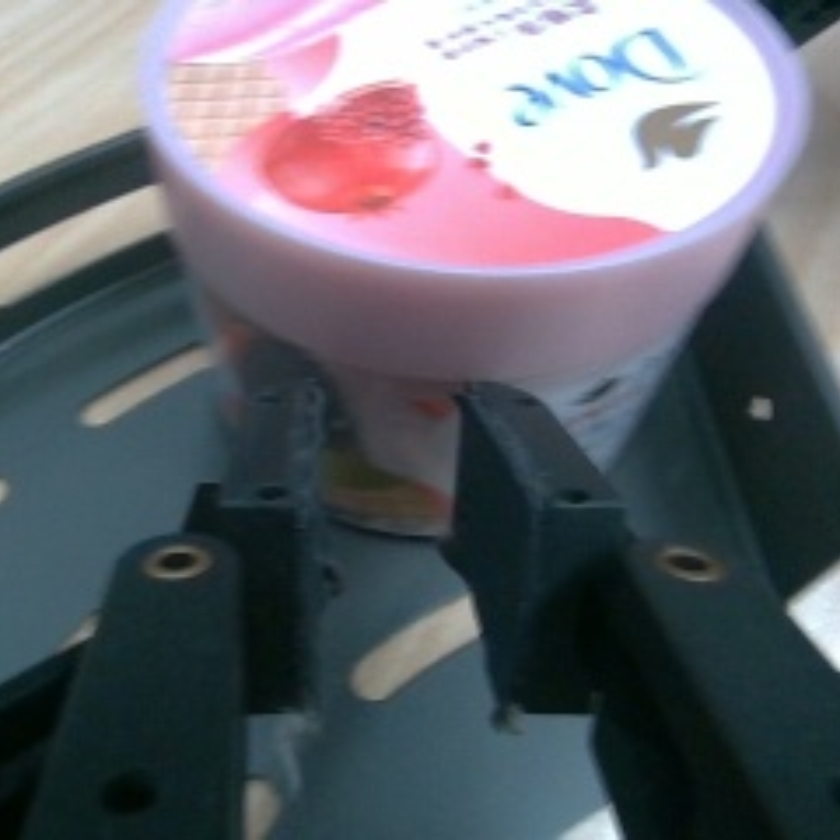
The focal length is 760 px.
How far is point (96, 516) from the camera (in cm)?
15.1
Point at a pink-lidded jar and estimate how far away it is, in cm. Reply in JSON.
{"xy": [470, 176], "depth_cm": 9.9}
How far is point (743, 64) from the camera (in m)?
0.111
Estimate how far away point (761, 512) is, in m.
0.138
